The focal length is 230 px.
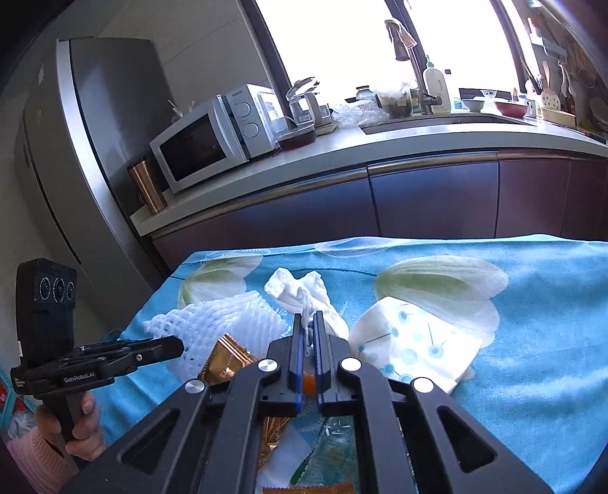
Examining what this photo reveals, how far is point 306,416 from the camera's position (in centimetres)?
14.7

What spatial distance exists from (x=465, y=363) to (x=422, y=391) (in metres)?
0.071

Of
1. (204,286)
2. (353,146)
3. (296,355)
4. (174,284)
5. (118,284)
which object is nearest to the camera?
(296,355)

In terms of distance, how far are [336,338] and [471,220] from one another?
1.843 feet

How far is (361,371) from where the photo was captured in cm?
7.4

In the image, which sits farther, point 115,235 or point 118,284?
point 118,284

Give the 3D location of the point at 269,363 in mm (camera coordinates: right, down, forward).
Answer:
(-14, 37, 81)

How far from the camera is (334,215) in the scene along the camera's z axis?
21.14 inches

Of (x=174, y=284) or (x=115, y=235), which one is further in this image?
(x=115, y=235)

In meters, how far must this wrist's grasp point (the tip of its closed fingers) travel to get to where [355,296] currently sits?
0.108

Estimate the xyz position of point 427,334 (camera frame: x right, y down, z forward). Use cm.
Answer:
(7.8, 4.6, 13.1)

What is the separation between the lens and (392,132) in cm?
46.9

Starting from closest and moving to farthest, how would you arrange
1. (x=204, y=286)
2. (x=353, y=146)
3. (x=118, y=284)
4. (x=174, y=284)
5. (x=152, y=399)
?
1. (x=152, y=399)
2. (x=204, y=286)
3. (x=174, y=284)
4. (x=353, y=146)
5. (x=118, y=284)

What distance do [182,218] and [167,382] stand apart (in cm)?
53.2

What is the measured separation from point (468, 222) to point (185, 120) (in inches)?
34.92

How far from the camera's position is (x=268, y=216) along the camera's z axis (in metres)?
0.564

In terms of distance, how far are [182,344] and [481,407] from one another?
23.0cm

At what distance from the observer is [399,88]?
64.2 cm

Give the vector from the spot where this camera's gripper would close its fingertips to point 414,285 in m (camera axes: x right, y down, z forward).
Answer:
(0.102, -0.016, 0.074)

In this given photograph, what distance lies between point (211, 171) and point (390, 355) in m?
0.773

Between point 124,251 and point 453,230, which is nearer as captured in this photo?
point 453,230

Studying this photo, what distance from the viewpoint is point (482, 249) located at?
0.191m

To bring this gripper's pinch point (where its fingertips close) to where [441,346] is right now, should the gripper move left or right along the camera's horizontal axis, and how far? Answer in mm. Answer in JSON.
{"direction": "right", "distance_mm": 83}

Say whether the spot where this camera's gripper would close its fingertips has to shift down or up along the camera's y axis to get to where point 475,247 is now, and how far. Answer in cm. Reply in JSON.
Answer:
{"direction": "up", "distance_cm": 5.3}

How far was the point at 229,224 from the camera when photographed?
0.596 m

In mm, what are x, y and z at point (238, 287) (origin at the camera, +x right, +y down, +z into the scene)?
(-92, 32, 307)

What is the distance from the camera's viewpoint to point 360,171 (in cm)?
46.9
